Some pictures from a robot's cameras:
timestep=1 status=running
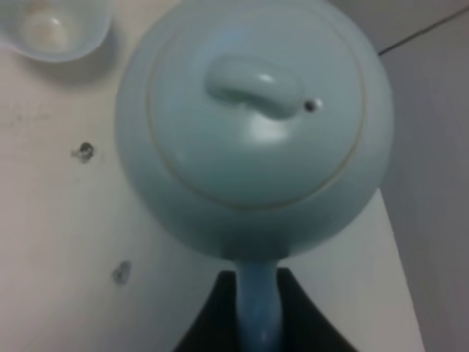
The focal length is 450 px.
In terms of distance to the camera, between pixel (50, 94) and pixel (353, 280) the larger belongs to pixel (353, 280).
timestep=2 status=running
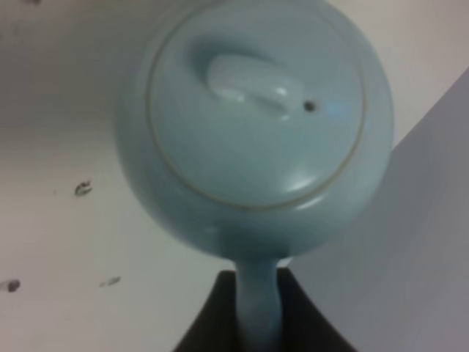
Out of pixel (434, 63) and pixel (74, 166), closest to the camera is pixel (74, 166).
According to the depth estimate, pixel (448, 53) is 351 mm from the camera.
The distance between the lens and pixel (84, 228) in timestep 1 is 235 mm.
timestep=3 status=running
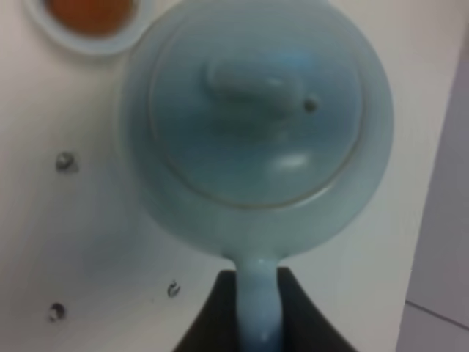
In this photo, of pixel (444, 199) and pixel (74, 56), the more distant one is pixel (444, 199).
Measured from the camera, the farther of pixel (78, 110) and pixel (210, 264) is pixel (210, 264).
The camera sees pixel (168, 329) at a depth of 308 mm.
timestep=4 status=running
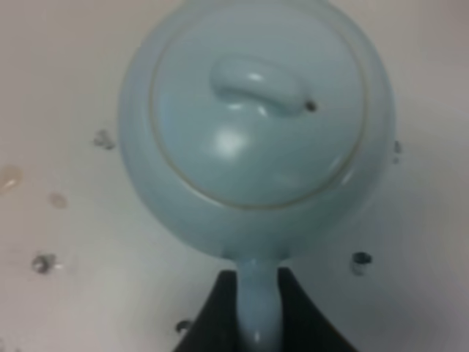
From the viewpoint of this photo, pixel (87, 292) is 232 mm away.
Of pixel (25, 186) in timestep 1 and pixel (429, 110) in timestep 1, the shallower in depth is pixel (25, 186) in timestep 1.
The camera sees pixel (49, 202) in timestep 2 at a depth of 238 mm.
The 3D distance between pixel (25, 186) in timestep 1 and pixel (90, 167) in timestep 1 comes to 33 mm.
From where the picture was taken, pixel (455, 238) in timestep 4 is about 270 mm away.
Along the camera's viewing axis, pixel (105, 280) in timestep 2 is 328 mm out.
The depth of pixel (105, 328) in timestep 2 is 381 mm.
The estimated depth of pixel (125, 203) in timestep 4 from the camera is 244 mm.
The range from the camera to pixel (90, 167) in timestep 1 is 242 mm.
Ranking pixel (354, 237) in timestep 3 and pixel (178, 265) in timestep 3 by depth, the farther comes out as pixel (354, 237) in timestep 3.
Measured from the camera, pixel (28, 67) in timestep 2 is 176 mm away.
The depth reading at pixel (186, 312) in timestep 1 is 252 mm.
